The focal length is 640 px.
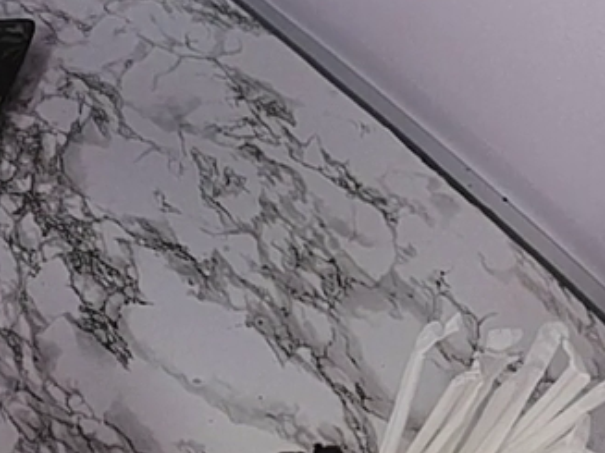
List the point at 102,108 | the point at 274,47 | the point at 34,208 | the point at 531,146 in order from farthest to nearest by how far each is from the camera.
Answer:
the point at 274,47 > the point at 102,108 > the point at 34,208 > the point at 531,146

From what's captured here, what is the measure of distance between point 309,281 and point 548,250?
0.211m

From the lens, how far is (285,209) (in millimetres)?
558

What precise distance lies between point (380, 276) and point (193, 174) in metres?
0.194

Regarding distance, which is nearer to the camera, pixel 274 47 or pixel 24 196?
pixel 24 196

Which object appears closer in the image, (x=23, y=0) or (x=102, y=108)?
(x=102, y=108)

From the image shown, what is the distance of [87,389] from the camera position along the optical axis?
46.6cm

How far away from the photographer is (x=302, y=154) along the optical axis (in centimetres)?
59.0

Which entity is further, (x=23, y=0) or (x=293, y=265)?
(x=23, y=0)

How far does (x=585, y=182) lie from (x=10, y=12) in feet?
2.256

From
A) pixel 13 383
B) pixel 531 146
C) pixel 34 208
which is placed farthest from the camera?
pixel 34 208

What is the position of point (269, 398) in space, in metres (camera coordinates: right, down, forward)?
(-0.025, 0.128, 0.466)

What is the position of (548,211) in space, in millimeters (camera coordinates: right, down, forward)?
(216, -10, 535)

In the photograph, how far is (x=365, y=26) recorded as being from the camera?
0.606 m

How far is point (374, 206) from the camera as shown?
55.9cm

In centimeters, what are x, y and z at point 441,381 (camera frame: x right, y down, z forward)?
(10.5, 12.0, 47.1)

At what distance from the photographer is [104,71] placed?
654 millimetres

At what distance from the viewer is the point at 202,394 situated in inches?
18.37

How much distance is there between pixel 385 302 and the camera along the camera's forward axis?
20.04 inches

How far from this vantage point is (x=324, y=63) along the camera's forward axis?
0.660 metres

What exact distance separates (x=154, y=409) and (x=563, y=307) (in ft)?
1.102

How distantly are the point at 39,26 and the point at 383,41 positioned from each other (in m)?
0.415

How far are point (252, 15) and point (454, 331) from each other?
1.396 ft
